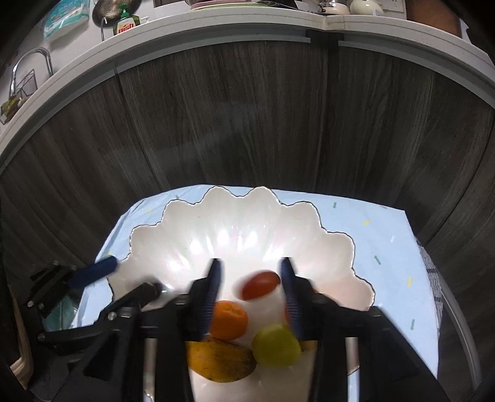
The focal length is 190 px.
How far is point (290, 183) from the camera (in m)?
0.56
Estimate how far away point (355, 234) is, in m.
0.26
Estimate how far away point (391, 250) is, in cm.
22.6
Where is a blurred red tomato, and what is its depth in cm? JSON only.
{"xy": [259, 284], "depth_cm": 11.9}
